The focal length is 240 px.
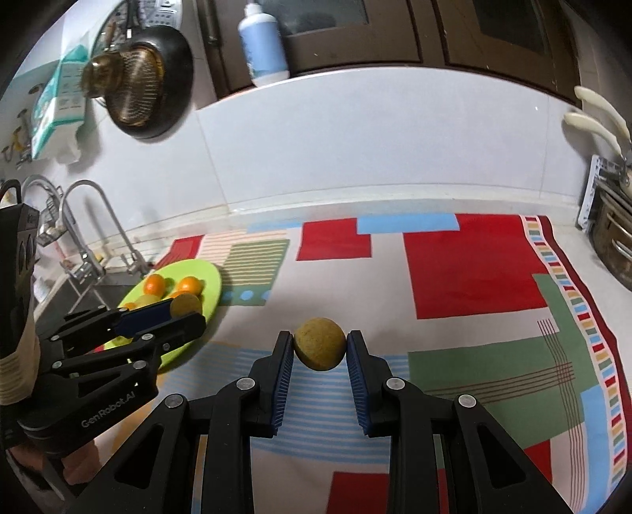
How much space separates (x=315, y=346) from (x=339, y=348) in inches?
0.48

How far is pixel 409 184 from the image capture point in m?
0.35

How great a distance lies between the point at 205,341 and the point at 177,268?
0.579ft

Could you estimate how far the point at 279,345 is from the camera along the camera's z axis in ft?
0.35

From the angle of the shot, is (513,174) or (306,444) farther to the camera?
(513,174)

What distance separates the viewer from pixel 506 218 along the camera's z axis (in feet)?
1.00

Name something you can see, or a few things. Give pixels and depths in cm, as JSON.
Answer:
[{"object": "patterned cloth", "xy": [474, 269], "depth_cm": 26.2}]

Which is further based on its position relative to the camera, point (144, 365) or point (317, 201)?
point (317, 201)

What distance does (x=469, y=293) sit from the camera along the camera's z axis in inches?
9.40

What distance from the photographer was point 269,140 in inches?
13.16

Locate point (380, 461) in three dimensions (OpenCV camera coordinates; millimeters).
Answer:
(45, 141, 136)

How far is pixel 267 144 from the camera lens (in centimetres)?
34.0

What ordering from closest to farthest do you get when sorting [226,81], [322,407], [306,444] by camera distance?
[306,444] < [322,407] < [226,81]

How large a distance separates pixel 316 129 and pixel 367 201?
0.14 metres

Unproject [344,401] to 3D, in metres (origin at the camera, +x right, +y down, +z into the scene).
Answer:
(0.021, 0.108, 0.182)

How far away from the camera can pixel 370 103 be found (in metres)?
0.28

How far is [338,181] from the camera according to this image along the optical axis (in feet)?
1.21

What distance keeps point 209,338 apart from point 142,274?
1.065ft
